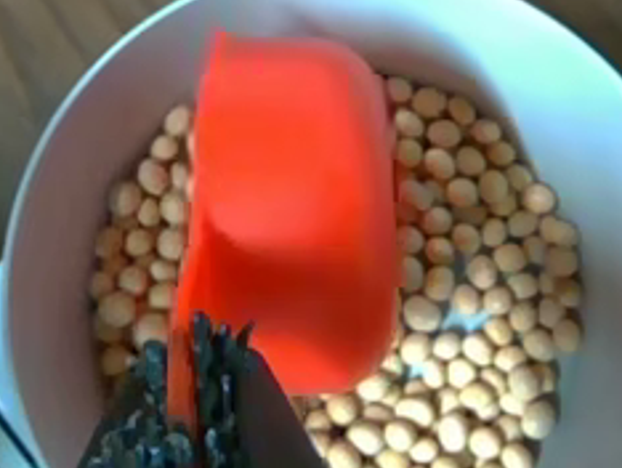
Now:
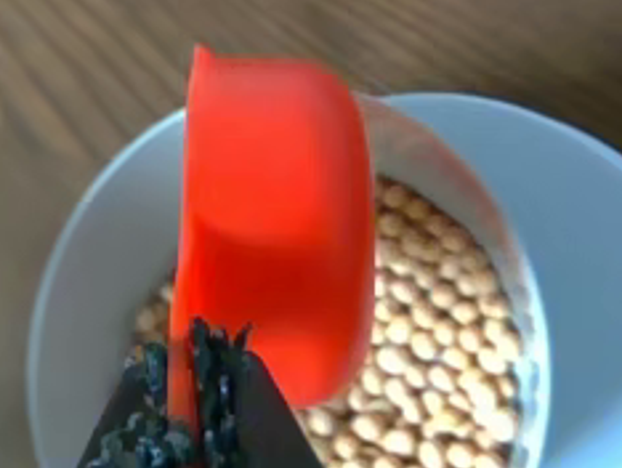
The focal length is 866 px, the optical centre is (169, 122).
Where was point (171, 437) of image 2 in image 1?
on the gripper
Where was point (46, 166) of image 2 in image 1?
out of view
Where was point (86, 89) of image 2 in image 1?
out of view
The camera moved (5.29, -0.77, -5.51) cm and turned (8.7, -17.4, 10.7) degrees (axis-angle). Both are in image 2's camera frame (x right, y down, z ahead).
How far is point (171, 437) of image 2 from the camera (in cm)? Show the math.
Match in image 1: it moves with the camera, so can't triangulate
Depth: about 8.0 cm
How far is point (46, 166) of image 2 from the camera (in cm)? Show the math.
Match in image 1: out of view, so can't triangulate
Depth: about 34.3 cm
